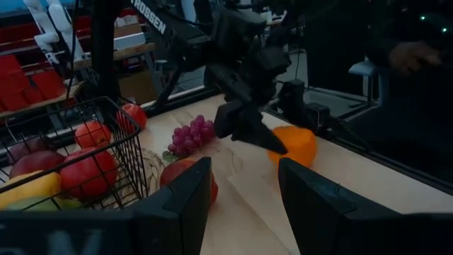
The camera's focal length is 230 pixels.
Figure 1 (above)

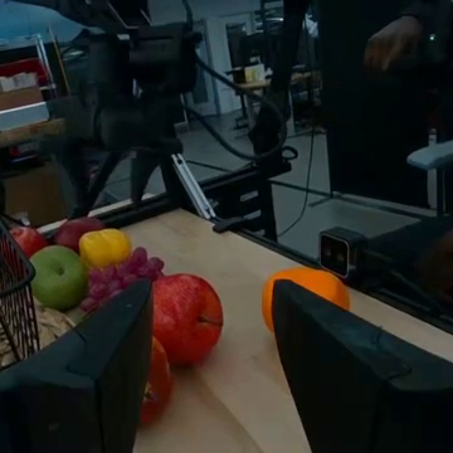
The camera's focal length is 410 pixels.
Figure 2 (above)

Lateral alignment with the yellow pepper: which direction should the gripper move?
left

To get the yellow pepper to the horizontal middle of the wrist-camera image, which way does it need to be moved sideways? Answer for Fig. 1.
right

